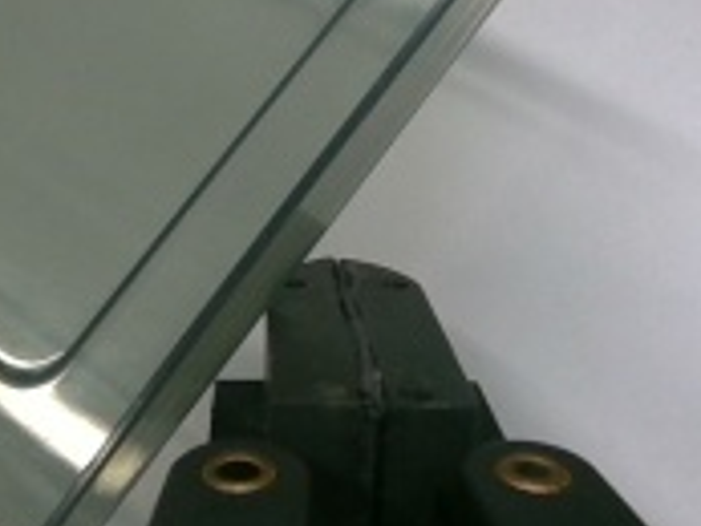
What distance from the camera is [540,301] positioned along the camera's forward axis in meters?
0.130

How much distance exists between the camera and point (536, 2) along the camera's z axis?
0.161 meters

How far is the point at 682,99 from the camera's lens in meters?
0.151

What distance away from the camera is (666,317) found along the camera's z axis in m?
0.130

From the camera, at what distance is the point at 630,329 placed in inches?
5.05

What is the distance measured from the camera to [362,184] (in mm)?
128

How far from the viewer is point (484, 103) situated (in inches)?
5.84

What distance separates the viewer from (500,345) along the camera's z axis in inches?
4.94

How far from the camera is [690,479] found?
118mm
